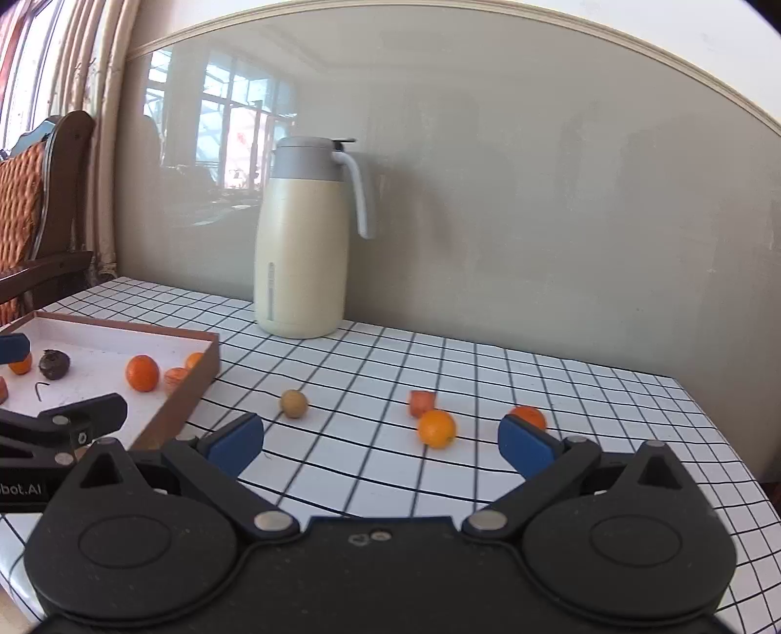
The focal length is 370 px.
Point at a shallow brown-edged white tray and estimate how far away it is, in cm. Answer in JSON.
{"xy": [200, 371], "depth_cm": 33.5}
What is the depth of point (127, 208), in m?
0.664
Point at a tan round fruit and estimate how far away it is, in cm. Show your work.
Position in the image: (294, 404)
Opposite edges: (278, 404), (308, 404)
Size in pixels = 308 − 278 = 30 px
Real size ≈ 2.9 cm
Distance = focal length × real size ÷ size in pixels = 370 × 2.9 ÷ 30 = 35.8 cm
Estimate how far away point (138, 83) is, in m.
0.552
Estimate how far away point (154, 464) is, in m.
0.072
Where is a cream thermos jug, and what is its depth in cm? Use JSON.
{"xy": [305, 239], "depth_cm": 45.3}
